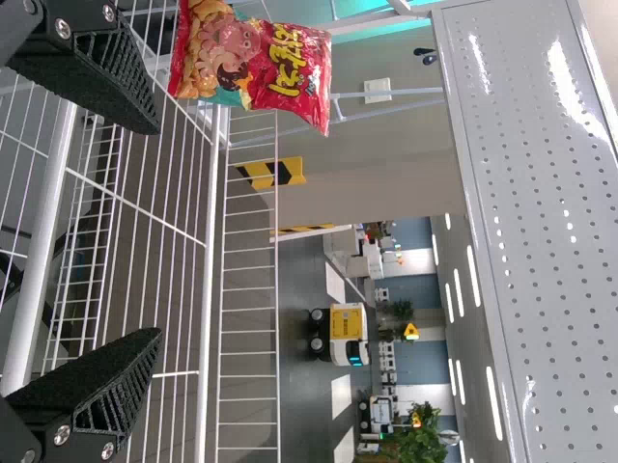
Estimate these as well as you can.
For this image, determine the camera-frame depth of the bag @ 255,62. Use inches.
19.8
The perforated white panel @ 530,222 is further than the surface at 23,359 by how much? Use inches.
7.5
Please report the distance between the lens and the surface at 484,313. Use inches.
16.7
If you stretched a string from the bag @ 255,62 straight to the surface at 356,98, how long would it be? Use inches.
52.4
